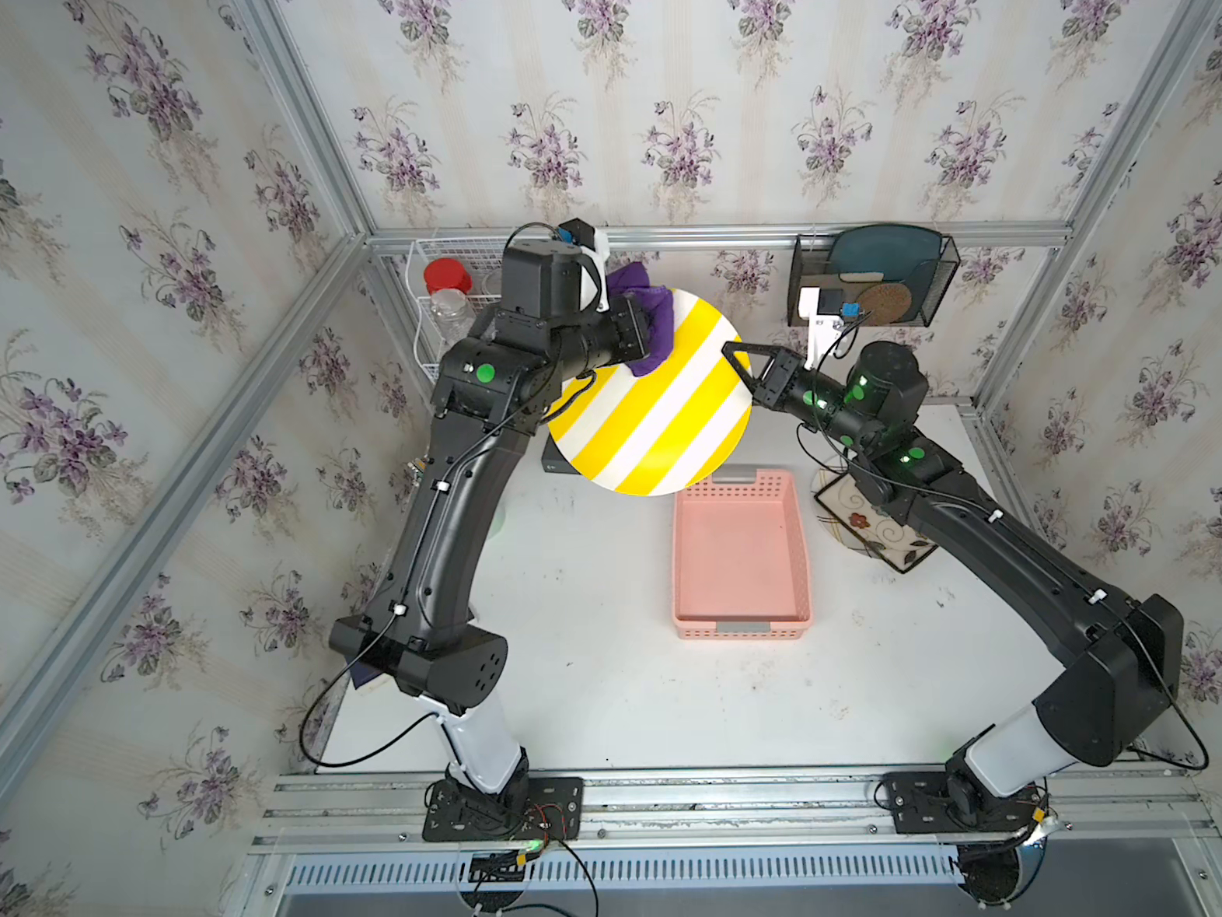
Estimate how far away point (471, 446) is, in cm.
43.4
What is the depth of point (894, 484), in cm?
55.1
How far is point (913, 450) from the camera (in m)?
0.576
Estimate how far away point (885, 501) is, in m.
0.560
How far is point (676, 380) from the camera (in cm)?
67.9
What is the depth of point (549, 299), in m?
0.474
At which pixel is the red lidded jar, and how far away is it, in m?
(438, 274), 0.928 m
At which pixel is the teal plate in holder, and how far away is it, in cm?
(899, 255), 93.9 cm
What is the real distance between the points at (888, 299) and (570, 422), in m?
0.607
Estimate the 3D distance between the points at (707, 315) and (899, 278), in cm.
45.0
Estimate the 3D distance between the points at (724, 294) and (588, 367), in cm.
60.8
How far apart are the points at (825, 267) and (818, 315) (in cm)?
39.2
